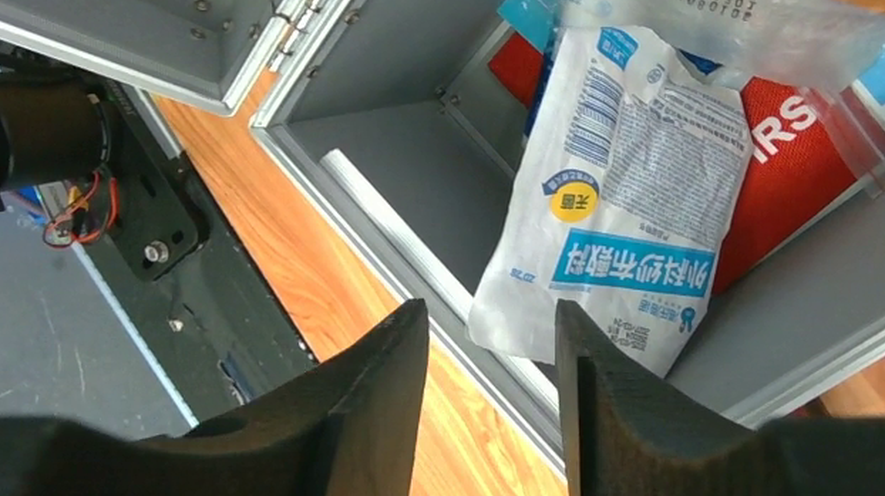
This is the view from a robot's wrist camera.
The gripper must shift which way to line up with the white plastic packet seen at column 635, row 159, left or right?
Right.
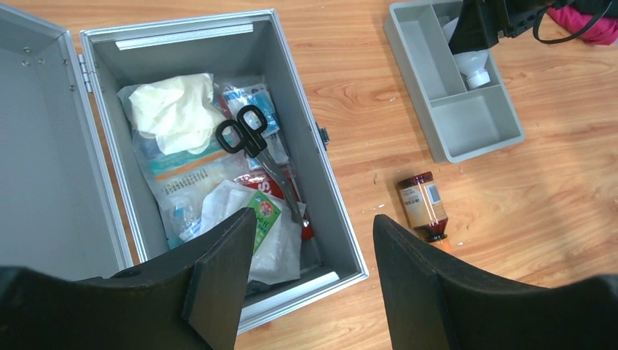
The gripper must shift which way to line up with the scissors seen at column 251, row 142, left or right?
Left.
